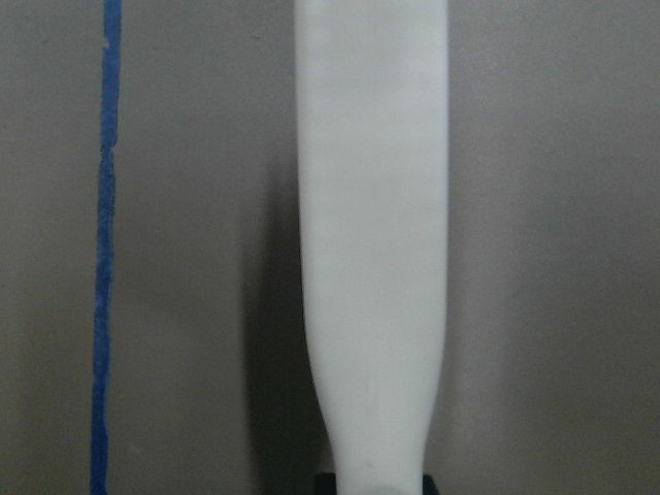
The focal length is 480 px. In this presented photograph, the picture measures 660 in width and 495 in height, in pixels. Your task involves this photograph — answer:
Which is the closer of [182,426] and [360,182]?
[360,182]

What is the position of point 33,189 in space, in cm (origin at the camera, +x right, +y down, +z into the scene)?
(-16.5, -3.1, 26.4)

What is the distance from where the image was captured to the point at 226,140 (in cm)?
26.0

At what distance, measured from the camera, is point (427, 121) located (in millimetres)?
127

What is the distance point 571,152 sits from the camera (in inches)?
9.98

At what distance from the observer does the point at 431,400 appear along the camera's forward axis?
0.133 metres

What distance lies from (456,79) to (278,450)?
221mm

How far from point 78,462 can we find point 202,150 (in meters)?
0.185

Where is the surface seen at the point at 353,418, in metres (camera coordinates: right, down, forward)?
(0.006, 0.046, 0.127)

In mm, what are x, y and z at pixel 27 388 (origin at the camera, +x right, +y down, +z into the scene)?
(-168, 79, 263)

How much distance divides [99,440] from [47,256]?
0.106m

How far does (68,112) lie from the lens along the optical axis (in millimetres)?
263

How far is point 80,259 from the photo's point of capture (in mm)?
263

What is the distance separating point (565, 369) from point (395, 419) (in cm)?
16.7

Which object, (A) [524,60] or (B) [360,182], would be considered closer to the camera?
(B) [360,182]

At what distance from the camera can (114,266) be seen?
0.262 metres

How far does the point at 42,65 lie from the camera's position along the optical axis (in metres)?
0.264

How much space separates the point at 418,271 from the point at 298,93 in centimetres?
5.9

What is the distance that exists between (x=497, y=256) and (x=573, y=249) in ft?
0.132

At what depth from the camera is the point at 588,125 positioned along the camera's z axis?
253mm

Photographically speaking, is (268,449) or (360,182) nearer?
(360,182)
